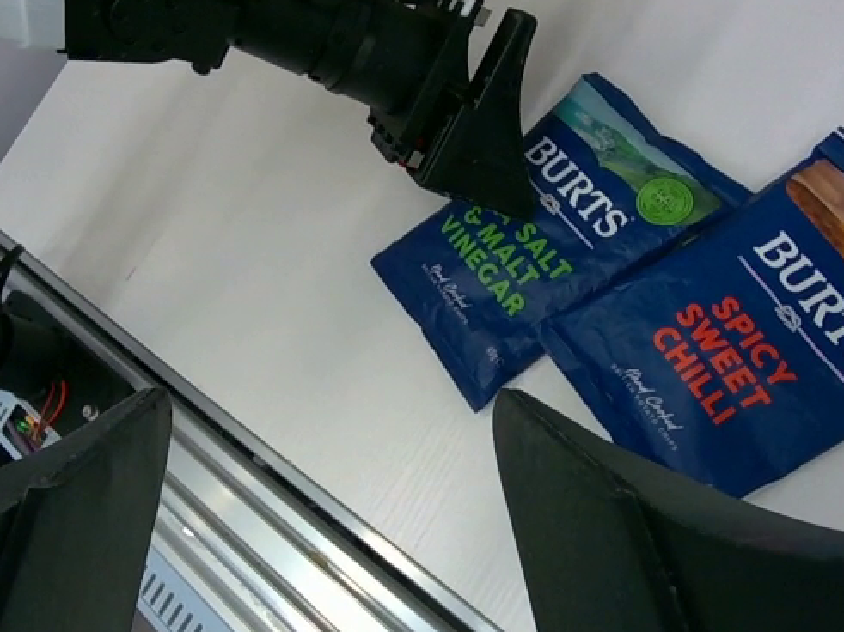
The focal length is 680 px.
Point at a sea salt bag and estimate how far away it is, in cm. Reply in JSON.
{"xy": [554, 256], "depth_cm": 40.1}
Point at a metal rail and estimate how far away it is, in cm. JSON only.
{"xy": [262, 531], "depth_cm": 46.0}
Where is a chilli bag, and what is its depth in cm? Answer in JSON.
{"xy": [726, 359], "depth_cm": 34.3}
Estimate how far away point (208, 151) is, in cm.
60.4
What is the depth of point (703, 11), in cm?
43.5
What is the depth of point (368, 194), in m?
0.510
